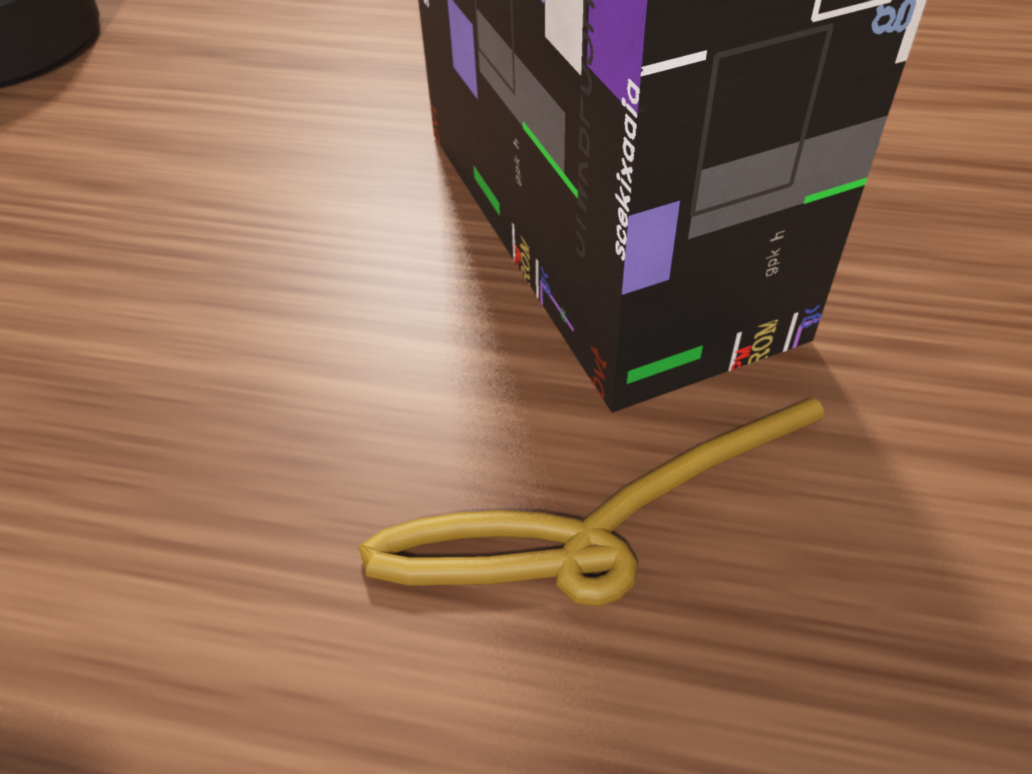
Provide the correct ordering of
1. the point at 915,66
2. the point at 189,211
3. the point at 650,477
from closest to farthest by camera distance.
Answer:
the point at 650,477
the point at 189,211
the point at 915,66

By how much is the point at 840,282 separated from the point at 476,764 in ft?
0.57

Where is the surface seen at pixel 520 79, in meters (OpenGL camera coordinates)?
(0.001, 0.076, -0.216)

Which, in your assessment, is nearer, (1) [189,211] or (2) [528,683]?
(2) [528,683]

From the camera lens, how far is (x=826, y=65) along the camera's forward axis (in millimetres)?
174

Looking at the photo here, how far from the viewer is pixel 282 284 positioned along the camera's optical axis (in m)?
0.27

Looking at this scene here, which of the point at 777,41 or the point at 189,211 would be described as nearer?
the point at 777,41

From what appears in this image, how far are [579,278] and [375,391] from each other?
0.212ft

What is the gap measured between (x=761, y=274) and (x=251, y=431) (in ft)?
0.45

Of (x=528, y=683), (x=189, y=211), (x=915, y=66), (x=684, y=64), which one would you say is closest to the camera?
(x=684, y=64)

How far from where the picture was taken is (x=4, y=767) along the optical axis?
177 millimetres

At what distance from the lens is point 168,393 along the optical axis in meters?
0.24

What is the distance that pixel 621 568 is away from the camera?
196 mm

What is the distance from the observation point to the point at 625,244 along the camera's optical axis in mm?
188

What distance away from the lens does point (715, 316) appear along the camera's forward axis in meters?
0.22

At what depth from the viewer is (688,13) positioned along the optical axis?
0.501 ft

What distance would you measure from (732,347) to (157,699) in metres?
0.16

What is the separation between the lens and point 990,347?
0.801 ft

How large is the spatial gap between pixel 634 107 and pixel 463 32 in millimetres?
102

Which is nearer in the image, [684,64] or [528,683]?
[684,64]

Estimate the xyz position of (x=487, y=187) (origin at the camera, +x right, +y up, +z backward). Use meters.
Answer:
(-0.009, 0.063, -0.274)

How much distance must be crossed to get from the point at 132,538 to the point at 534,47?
0.15 metres

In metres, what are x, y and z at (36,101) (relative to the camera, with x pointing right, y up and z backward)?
(-0.189, 0.113, -0.343)
